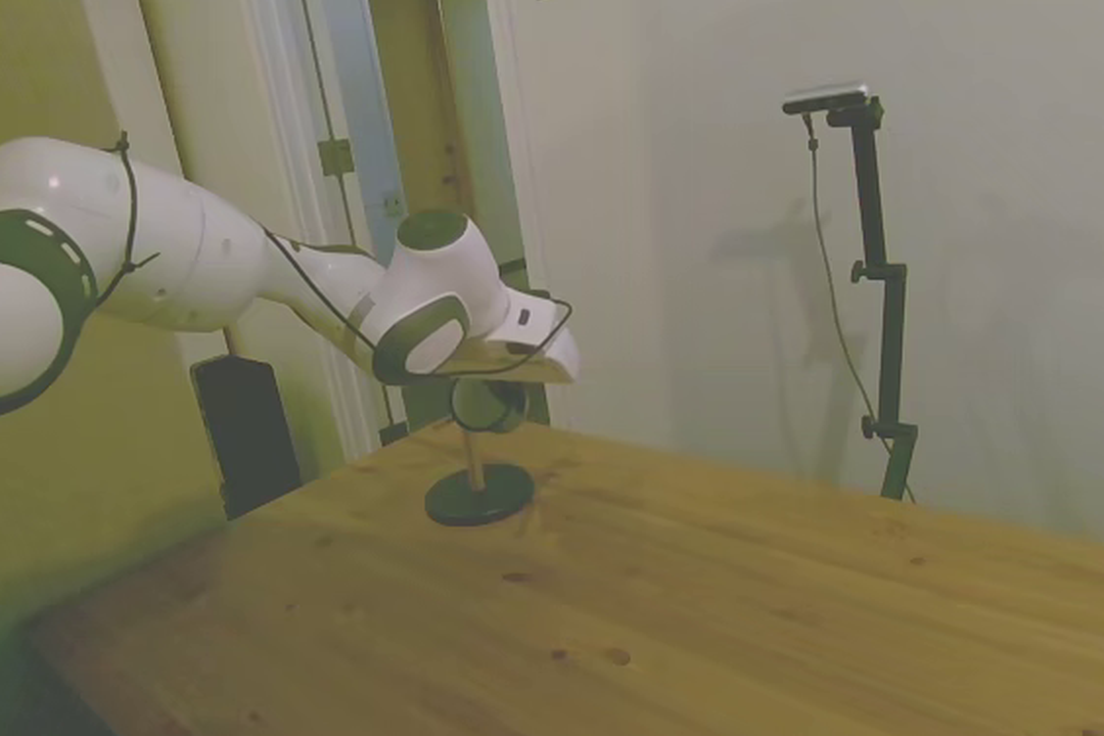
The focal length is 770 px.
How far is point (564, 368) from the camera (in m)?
0.871
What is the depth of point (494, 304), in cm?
81.0
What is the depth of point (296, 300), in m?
0.765
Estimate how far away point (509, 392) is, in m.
0.965
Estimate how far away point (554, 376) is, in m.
0.896
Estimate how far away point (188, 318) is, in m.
0.547
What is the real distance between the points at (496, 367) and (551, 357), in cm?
8.8
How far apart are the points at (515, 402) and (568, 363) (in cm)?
14.1
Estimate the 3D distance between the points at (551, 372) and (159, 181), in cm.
47.5
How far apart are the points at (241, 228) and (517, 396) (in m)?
0.468
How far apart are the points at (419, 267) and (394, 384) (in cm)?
11.9
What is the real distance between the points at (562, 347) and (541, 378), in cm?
6.3
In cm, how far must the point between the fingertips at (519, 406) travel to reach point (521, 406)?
2.5
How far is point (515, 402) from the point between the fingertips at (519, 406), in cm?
3.1
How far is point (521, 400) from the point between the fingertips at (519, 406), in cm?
3.9
